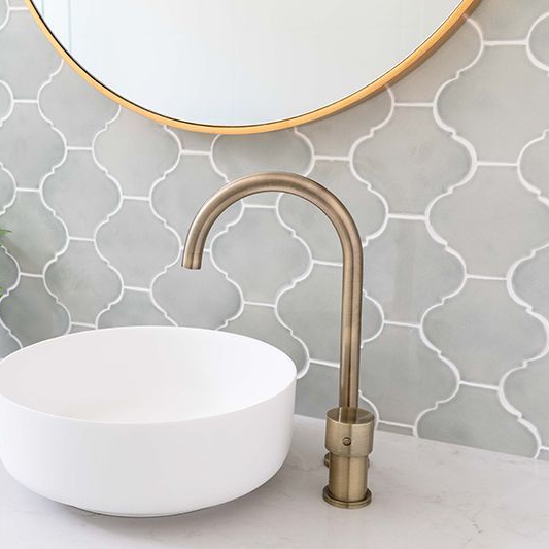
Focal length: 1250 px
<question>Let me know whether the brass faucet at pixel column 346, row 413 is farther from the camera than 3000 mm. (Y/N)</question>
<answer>N</answer>
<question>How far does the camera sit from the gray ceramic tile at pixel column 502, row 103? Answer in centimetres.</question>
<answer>148.1 cm</answer>
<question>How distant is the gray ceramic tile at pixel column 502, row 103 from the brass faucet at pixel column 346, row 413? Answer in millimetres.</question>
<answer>414 mm</answer>
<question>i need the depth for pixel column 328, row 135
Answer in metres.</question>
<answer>1.583 m</answer>
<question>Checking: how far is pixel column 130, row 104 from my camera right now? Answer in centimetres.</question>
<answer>167.4 cm</answer>
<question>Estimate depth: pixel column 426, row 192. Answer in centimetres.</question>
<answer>154.1 cm</answer>
